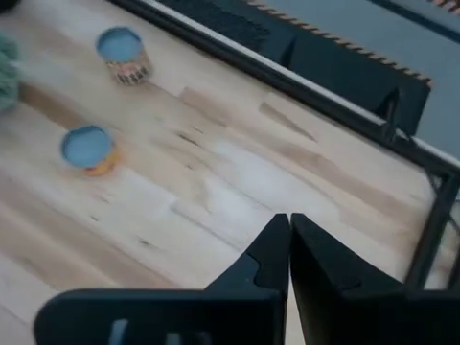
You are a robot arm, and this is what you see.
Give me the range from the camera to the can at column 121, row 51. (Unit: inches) 17.7 in.
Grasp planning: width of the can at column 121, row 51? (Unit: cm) 5.8 cm.
